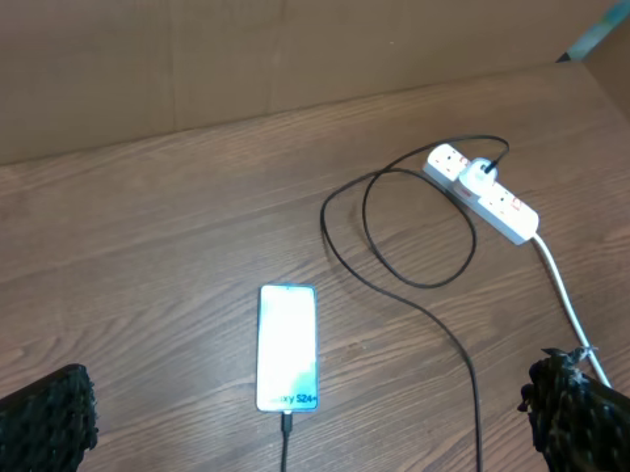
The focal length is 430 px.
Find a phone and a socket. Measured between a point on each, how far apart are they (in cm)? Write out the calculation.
Phone: pixel (286, 375), depth ≈ 53.0 cm
Socket: pixel (499, 207), depth ≈ 68.5 cm
Gap across the image ≈ 40.2 cm
Depth gap = 68.5 − 53.0 = 15.5 cm
Straight-line distance = √(gap across the image² + depth gap²) = √(40.2² + 15.5²) = 43.1 cm
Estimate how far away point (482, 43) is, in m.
0.760
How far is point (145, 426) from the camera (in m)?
0.484
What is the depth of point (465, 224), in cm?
68.9
